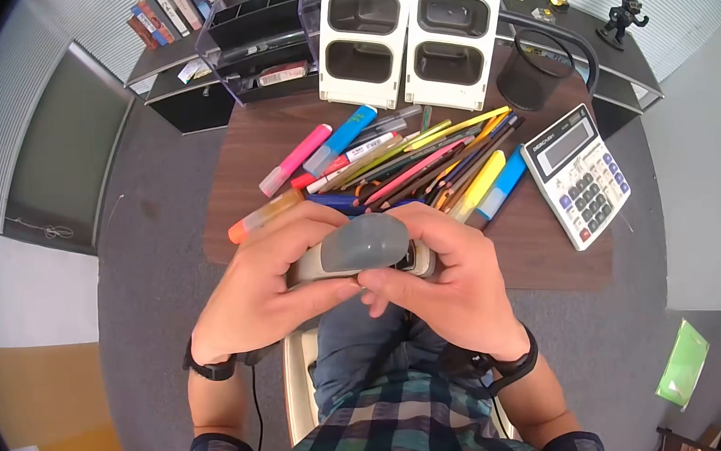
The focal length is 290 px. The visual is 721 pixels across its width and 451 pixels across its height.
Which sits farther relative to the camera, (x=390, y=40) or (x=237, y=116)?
(x=237, y=116)

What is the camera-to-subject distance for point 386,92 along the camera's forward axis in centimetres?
33.3

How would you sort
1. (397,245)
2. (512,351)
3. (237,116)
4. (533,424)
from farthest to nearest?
(237,116)
(533,424)
(512,351)
(397,245)

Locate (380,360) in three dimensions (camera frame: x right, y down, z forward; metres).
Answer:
(0.031, 0.236, 0.457)

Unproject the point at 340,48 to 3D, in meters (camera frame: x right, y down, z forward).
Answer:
(-0.038, -0.275, 0.381)

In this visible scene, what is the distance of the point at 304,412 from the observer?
0.56 m

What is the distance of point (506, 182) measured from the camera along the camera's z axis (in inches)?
12.36

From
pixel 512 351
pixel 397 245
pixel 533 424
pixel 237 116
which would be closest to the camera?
pixel 397 245

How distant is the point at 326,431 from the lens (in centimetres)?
29.0

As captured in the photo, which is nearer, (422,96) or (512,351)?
(512,351)

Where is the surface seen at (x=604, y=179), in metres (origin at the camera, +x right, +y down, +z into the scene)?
(0.344, -0.070, 0.290)

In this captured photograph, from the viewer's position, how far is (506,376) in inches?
7.96

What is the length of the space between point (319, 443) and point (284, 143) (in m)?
0.39

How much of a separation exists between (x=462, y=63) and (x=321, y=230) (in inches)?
13.75

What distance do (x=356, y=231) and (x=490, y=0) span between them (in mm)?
309

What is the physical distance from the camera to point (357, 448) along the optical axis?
245mm

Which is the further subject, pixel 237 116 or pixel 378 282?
pixel 237 116

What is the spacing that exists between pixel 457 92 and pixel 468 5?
163 millimetres

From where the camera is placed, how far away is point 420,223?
18.1 centimetres

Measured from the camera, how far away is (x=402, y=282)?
0.18 meters

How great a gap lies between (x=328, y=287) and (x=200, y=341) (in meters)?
0.12

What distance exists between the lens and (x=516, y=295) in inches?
38.99

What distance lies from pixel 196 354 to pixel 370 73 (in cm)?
42.5
